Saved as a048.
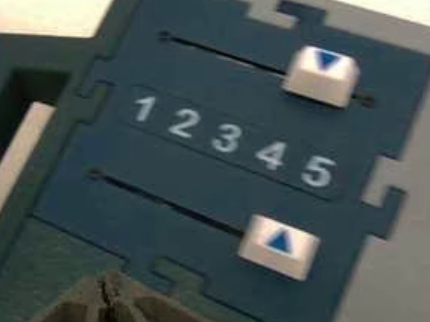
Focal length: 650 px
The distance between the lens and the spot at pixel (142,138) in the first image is 9 inches.
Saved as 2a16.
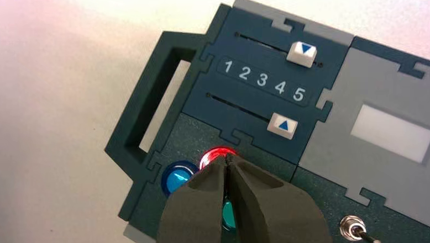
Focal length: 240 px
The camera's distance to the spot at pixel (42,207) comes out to 12 inches.
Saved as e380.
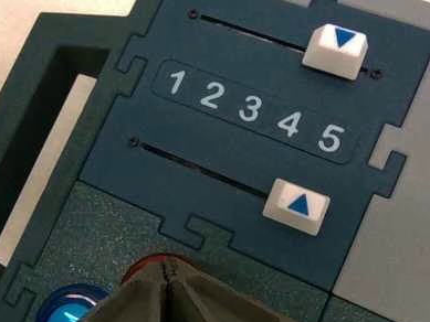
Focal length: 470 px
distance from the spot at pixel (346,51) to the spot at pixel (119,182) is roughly 4 inches
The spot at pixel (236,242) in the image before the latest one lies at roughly 7 inches from the camera.
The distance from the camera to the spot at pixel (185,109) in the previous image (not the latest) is 8 inches.
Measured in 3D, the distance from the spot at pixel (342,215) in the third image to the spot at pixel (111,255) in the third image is 3 inches.
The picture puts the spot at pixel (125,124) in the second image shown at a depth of 8 inches.
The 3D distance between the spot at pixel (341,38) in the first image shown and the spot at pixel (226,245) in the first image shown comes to 3 inches.
